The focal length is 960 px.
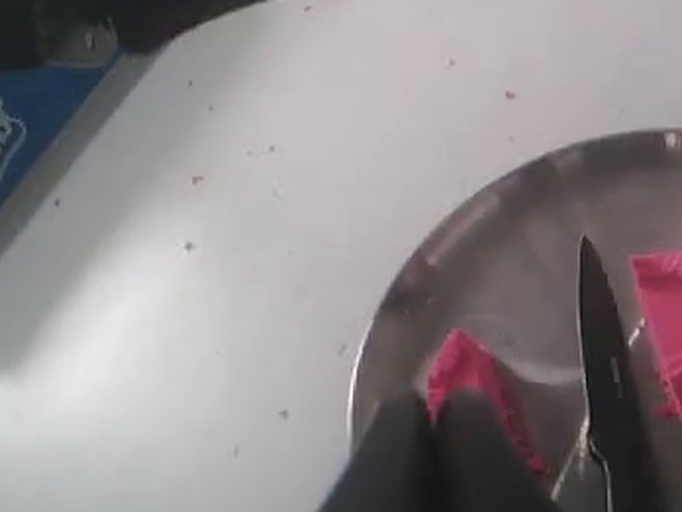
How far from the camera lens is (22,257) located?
724mm

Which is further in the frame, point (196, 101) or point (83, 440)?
point (196, 101)

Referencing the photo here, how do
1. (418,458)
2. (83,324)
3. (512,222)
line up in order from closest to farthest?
1. (418,458)
2. (512,222)
3. (83,324)

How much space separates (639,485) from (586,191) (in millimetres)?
162

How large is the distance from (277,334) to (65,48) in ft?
0.89

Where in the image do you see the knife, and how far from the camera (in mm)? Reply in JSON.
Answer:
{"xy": [602, 375], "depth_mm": 430}

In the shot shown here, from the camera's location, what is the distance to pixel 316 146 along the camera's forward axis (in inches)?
25.43

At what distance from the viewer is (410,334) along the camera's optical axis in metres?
0.50

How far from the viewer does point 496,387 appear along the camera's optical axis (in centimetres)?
45.0

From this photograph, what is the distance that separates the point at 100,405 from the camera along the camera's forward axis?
23.09 inches

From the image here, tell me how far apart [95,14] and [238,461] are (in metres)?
0.27

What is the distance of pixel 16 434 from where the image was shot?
1.986 ft

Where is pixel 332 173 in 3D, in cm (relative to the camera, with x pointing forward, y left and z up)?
(62.1, 0.6, 5.3)

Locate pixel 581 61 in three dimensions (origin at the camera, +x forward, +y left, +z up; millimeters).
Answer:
(577, -146, 118)

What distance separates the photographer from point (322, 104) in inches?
26.51

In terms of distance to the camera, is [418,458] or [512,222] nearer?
[418,458]

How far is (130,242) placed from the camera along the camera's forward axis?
0.68 meters

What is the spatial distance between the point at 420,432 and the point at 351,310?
435 mm
